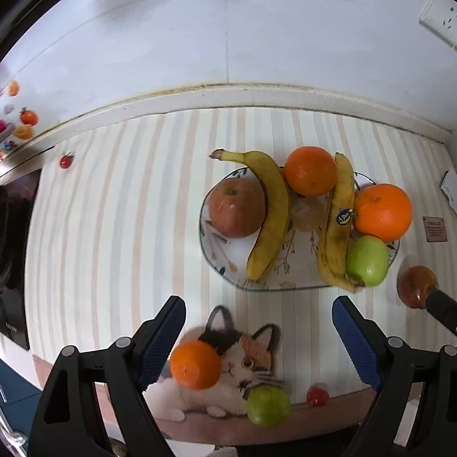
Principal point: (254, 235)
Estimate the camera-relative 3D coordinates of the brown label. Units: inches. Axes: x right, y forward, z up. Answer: [13.3, 12.2, 0.7]
